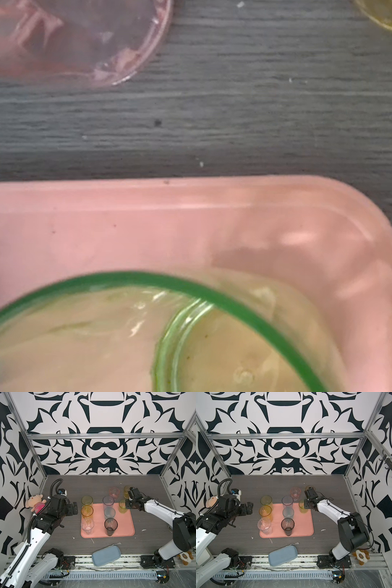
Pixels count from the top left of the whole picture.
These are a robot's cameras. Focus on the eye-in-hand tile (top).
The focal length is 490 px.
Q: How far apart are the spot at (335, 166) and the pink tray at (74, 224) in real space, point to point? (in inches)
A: approx 4 in
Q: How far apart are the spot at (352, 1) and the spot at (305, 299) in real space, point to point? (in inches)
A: approx 4 in
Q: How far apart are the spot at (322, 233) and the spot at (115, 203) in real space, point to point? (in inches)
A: approx 3 in
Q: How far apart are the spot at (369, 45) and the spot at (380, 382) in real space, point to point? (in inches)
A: approx 4 in
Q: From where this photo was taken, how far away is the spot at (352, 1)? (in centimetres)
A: 17 cm.
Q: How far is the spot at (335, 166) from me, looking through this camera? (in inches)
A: The spot at (335, 166) sits about 7 in away.
